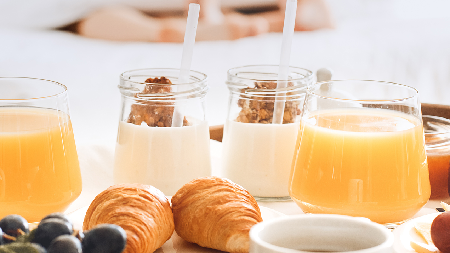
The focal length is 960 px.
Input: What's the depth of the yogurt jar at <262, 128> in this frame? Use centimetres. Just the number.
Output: 88.9
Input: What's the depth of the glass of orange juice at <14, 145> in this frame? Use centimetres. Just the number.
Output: 77.3
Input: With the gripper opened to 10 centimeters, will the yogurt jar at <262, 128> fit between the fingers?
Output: Yes
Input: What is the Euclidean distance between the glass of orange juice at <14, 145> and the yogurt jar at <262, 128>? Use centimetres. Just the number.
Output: 23.8
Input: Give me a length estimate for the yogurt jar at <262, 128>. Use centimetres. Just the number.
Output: 12.5
